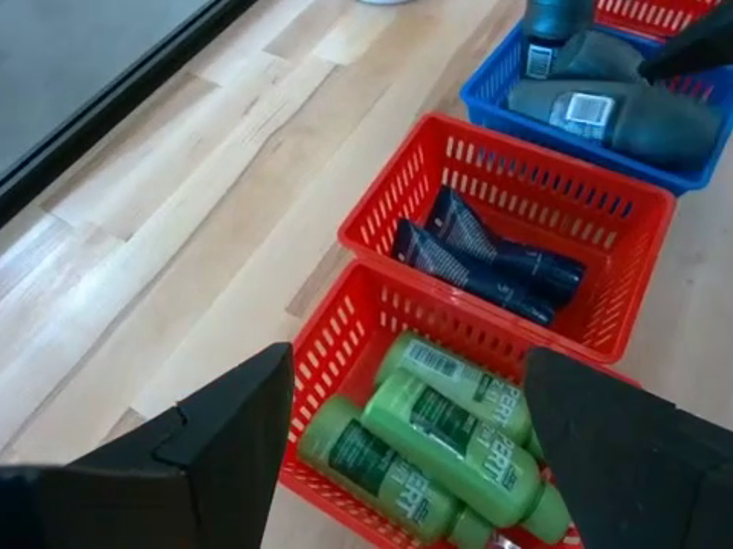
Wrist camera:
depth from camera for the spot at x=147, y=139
42.3 cm

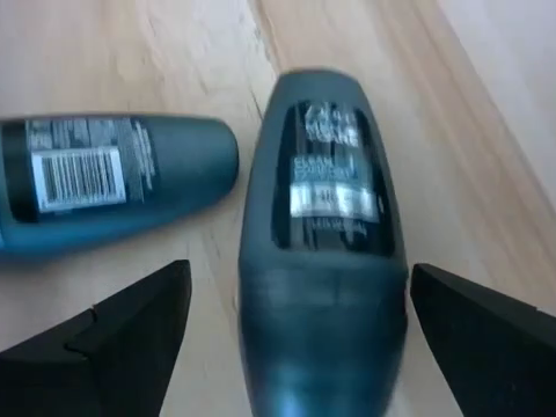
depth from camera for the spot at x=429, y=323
9.8 cm

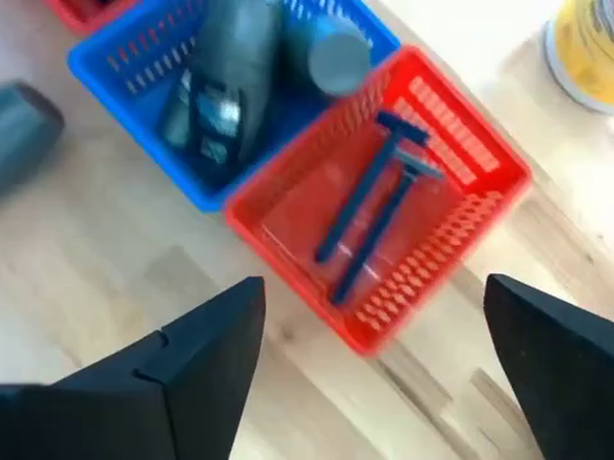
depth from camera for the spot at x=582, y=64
29.1 cm

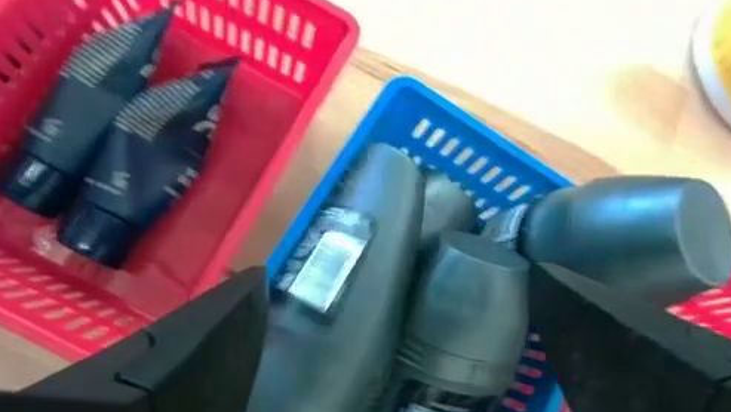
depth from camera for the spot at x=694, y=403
6.1 cm

